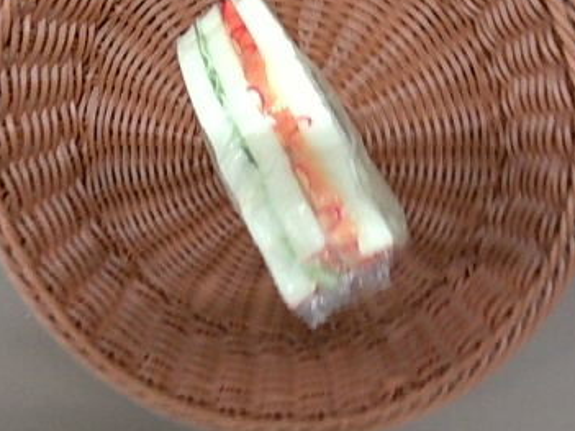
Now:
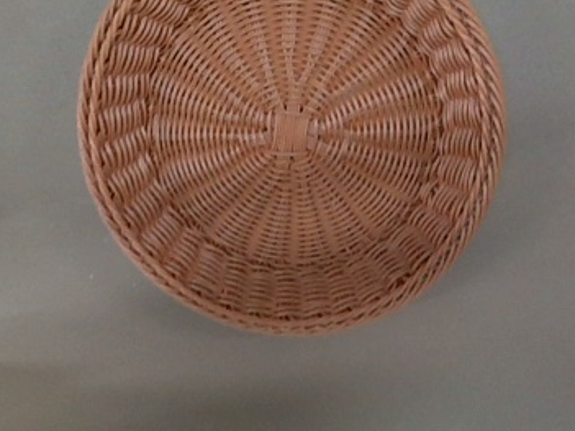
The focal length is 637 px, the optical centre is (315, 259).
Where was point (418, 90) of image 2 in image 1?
[478, 130]
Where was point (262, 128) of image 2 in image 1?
hidden
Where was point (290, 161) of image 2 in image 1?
hidden
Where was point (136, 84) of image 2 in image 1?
[72, 37]
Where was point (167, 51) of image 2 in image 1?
out of view
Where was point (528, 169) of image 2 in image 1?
out of view
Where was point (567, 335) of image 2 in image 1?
out of view
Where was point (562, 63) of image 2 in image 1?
out of view
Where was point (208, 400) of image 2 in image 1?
out of view
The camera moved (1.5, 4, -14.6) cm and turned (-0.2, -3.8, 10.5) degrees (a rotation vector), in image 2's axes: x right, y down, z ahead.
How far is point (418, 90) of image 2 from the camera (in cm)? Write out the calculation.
Same point in image 1: (478, 130)
Lens distortion: small
With the camera's turn undone = (478, 130) rotated by (0.2, 3.8, -10.5) degrees = (497, 93)
Parallax in x = 497 - 418 = 79 px
Pixels from centre = 497 - 315 = 182 px
Depth = (focal length · move right - pixels from centre · move ahead) / parallax = (637 · 1.5 - 182 · (-14.6)) / 79 = (955.5 - (-2657.2)) / 79 = 3612.7 / 79 = 45.7 cm
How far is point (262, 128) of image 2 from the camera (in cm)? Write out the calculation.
Same point in image 1: hidden, so can't triangulate
Depth ≈ 47.6 cm
